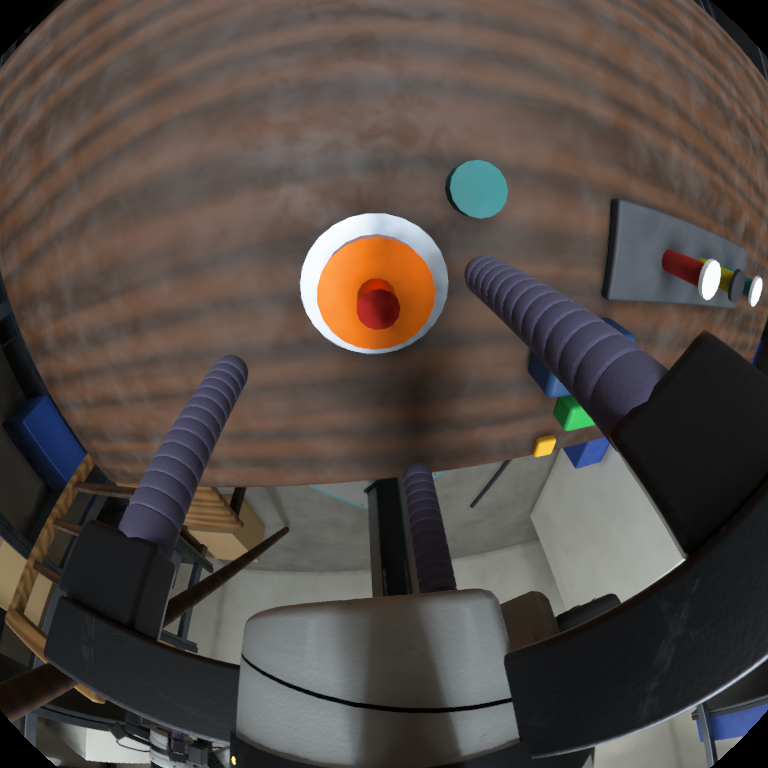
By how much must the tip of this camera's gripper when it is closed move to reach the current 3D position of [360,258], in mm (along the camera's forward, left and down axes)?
(40, 11, -77)

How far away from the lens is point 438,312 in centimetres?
22.8

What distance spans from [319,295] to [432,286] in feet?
0.25

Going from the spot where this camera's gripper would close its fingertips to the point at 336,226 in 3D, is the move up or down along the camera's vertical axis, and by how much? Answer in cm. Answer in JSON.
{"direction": "up", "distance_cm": 10.5}

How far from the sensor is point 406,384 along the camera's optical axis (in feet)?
0.92

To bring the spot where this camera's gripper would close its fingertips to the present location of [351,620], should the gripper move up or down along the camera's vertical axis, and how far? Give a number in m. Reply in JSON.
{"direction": "down", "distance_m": 0.034}

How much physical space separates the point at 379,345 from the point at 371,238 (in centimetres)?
7.6

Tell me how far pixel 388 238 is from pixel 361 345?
3.05 inches

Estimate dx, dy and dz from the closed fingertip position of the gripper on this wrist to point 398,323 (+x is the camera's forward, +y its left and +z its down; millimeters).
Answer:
(67, -14, -40)

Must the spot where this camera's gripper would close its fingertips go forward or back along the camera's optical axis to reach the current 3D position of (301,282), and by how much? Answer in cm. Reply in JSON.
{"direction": "forward", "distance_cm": 6.6}

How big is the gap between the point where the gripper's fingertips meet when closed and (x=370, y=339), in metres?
0.08

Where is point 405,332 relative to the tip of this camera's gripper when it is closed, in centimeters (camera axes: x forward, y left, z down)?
(7.1, -1.9, -3.4)

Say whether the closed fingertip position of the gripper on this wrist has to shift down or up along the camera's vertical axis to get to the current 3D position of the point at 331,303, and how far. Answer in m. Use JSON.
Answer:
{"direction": "up", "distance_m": 0.052}

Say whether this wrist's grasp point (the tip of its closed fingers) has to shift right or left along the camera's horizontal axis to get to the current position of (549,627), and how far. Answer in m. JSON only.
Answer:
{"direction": "right", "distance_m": 0.035}

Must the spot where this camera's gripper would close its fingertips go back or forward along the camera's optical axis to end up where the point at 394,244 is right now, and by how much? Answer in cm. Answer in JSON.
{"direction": "forward", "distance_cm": 3.6}

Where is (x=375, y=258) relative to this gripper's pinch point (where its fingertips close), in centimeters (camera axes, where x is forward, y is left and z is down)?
(4.1, 0.2, -7.7)

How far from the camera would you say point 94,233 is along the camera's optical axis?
16.3 cm

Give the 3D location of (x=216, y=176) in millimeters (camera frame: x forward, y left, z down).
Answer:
(165, 125, -154)

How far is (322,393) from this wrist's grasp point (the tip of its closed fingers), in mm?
149

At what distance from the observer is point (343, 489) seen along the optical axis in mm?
1182
